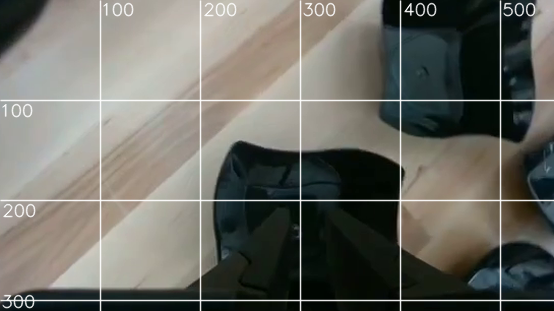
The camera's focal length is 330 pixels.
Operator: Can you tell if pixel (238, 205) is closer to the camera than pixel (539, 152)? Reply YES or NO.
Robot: YES.
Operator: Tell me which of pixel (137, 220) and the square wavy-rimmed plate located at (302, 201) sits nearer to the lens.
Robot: square wavy-rimmed plate located at (302, 201)
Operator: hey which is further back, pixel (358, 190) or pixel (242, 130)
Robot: pixel (242, 130)
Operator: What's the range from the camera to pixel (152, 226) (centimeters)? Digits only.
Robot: 16.7
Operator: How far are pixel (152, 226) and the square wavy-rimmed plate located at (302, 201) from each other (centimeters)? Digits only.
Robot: 8.1
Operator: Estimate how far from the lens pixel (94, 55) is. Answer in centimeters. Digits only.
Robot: 16.7
